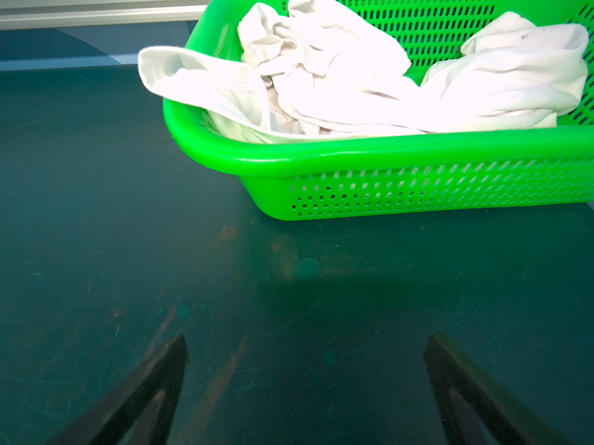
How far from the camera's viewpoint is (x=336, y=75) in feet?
0.793

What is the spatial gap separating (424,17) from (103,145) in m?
0.376

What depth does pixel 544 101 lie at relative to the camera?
206 millimetres

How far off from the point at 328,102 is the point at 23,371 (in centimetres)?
27.6

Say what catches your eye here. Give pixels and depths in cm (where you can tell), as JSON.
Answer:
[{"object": "green mesh basket", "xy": [445, 154]}, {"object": "white t-shirt", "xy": [368, 77], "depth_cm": 24.8}]

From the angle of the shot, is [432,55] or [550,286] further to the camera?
[432,55]

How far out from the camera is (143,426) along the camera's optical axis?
0.270 feet

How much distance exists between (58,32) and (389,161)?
0.476 m

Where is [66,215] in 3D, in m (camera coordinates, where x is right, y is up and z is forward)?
(-0.195, 0.006, 0.214)

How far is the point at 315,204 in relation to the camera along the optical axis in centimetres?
17.6

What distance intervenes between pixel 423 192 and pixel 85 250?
0.832 ft

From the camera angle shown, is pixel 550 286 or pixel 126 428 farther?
pixel 550 286

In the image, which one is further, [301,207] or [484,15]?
[484,15]

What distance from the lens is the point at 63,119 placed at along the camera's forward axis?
29.3 cm

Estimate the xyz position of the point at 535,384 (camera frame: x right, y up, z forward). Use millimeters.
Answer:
(132, -84, 140)

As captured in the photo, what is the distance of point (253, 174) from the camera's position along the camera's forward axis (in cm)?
12.2

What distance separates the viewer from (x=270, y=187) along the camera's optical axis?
6.13 inches

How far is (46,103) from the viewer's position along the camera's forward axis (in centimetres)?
31.3
